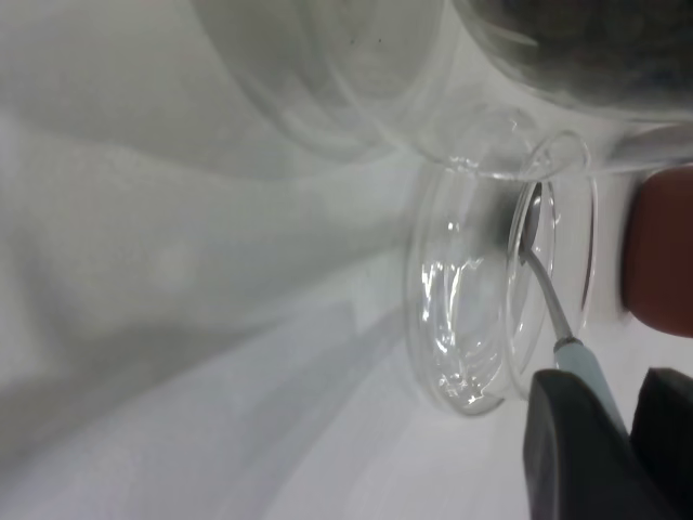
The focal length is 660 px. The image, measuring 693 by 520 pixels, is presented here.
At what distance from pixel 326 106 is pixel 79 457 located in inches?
3.21

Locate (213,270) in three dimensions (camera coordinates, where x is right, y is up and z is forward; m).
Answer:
(-0.025, 0.000, 0.119)

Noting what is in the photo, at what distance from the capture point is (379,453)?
0.174 metres

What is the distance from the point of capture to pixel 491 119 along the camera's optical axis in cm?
20.2

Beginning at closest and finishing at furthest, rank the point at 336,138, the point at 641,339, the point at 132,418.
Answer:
the point at 132,418
the point at 336,138
the point at 641,339

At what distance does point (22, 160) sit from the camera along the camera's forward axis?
88 mm

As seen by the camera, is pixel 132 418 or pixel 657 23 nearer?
pixel 657 23

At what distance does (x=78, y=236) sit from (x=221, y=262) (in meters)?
0.029

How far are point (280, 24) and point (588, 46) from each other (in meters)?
0.058

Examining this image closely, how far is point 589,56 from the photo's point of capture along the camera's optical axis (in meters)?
0.096

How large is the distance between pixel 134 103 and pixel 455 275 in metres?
0.119

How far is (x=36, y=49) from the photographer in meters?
0.088

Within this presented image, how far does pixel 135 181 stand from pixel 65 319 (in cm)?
2.3

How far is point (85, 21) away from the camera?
0.093m

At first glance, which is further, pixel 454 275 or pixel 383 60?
pixel 454 275

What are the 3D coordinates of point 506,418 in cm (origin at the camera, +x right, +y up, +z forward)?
(5.7, -5.6, 24.8)

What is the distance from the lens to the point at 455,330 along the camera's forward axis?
0.203 metres

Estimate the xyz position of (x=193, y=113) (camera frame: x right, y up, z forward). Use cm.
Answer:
(-2.7, 2.6, 11.1)

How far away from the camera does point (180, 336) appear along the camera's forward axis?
0.114 m

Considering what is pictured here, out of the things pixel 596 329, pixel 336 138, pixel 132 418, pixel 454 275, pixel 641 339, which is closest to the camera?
pixel 132 418

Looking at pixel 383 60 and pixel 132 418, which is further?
pixel 383 60

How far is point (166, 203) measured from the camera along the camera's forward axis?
0.354 feet

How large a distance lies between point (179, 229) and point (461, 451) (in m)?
0.142
